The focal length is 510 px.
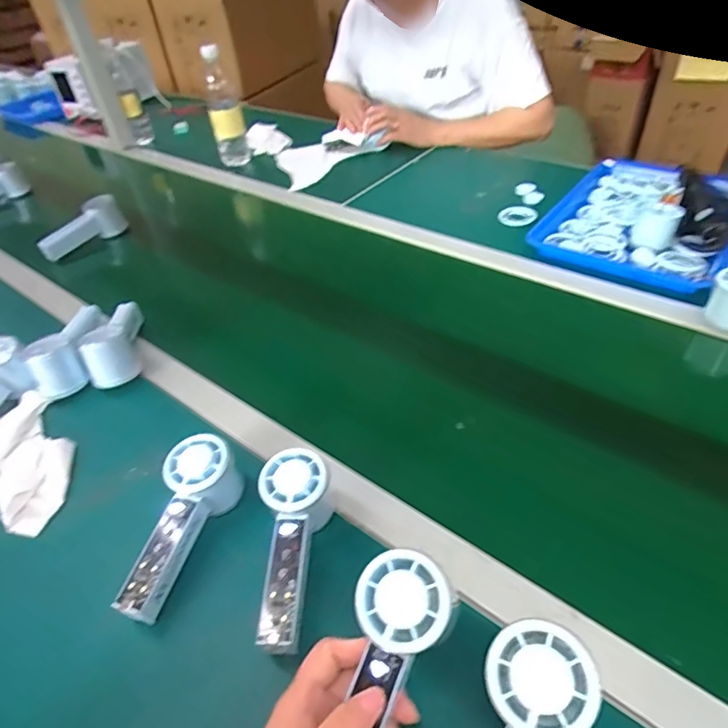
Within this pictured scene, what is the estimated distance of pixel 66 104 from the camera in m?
1.550

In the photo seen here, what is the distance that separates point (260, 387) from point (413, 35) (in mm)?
900

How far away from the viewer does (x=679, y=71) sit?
227.8 centimetres

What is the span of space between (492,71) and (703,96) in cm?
186.3

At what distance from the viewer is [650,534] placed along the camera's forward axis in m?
1.116

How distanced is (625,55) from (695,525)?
2.120 m

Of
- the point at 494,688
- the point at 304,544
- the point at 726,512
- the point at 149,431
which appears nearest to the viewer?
the point at 494,688

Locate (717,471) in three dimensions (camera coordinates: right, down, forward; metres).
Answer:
(0.733, 0.224, 1.059)

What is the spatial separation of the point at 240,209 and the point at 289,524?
0.922 m

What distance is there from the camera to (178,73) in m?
2.418

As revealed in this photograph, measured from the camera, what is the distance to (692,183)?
76.1 centimetres

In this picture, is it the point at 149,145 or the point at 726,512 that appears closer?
the point at 726,512

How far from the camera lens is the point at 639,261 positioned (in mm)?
705

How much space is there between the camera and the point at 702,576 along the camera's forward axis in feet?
3.436

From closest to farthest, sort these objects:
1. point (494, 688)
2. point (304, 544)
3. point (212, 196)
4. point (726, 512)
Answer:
1. point (494, 688)
2. point (304, 544)
3. point (726, 512)
4. point (212, 196)

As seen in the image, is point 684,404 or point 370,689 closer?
point 370,689

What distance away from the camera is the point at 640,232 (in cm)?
73.2

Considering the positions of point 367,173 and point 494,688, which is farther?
point 367,173

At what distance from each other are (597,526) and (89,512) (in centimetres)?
106.8

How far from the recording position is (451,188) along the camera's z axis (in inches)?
42.10

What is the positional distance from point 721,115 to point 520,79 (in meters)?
1.855

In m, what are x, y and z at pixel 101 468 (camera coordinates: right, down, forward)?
(-0.268, 0.107, 0.522)

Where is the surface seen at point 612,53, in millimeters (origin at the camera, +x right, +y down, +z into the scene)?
(1103, -1382, 2272)
